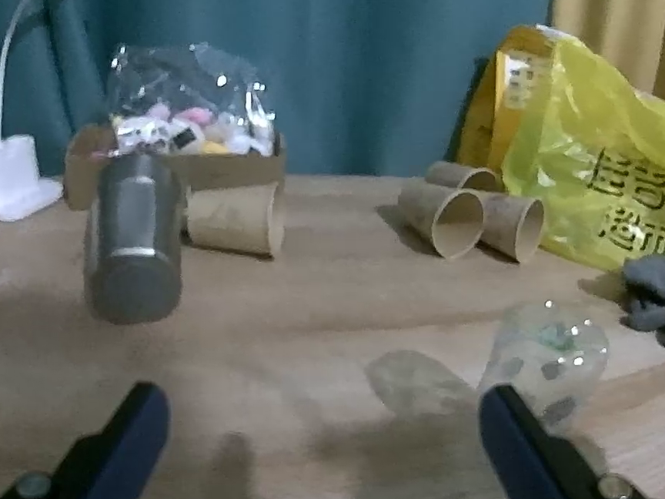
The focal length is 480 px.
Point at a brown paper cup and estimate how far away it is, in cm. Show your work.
Position in the image: (243, 220)
Edge pixels: (235, 188), (235, 251)
Apparent span = 251 - 188 = 63 px
True span ≈ 5.9 cm
Depth = focal length × true span / apparent span = 480 × 5.9 / 63 = 45.0 cm
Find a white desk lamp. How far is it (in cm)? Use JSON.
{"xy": [12, 189], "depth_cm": 48.0}
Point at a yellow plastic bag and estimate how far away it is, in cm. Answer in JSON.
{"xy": [632, 175], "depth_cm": 48.3}
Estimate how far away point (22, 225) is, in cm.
46.4
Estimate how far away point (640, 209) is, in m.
0.473
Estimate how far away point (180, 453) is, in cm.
25.3
